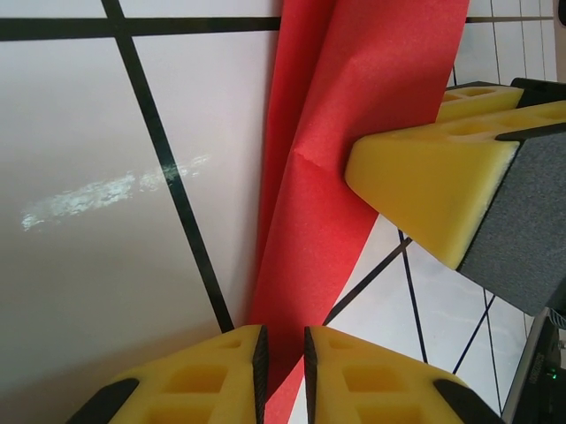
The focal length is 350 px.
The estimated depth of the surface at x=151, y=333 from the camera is 0.08 m.
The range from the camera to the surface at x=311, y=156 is 0.10 m.
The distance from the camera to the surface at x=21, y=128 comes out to 0.06 m.
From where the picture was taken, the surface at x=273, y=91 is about 0.11 m away.
